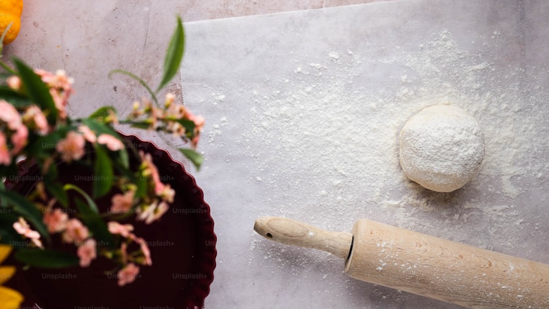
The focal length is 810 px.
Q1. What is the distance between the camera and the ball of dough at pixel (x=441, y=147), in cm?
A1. The estimated depth of the ball of dough at pixel (x=441, y=147) from the camera is 77 cm.

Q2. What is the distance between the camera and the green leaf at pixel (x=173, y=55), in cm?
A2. The estimated depth of the green leaf at pixel (x=173, y=55) from the camera is 53 cm.

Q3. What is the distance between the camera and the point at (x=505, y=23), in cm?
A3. The estimated depth of the point at (x=505, y=23) from the camera is 84 cm.

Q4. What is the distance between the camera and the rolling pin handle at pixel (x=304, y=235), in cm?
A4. The estimated depth of the rolling pin handle at pixel (x=304, y=235) from the camera is 77 cm.

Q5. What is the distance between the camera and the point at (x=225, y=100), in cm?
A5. The estimated depth of the point at (x=225, y=100) from the camera is 83 cm.

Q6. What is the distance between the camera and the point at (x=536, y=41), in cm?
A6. The estimated depth of the point at (x=536, y=41) from the camera is 83 cm.

